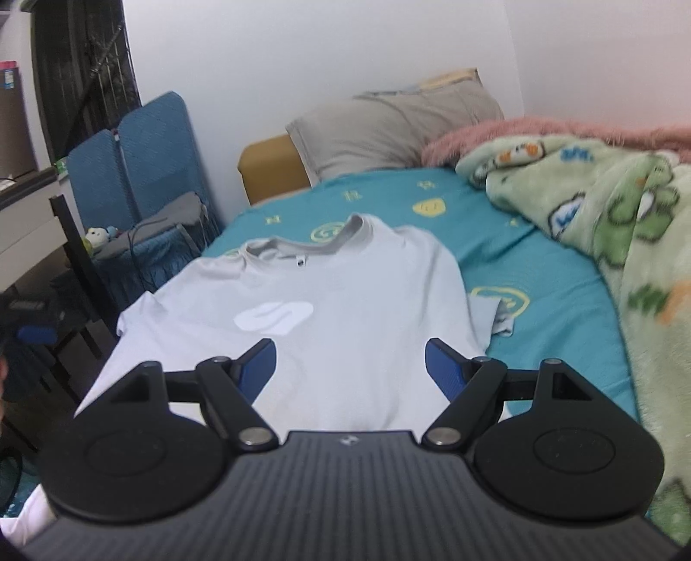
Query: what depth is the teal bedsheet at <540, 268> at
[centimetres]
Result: roughly 37 centimetres
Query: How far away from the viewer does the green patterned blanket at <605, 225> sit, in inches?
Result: roughly 12 inches
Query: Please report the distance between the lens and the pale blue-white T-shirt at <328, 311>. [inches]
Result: roughly 14 inches
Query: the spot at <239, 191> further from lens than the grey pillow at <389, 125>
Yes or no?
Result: yes
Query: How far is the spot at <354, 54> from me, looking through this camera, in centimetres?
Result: roughly 95 centimetres
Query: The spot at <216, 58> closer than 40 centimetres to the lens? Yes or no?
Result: no
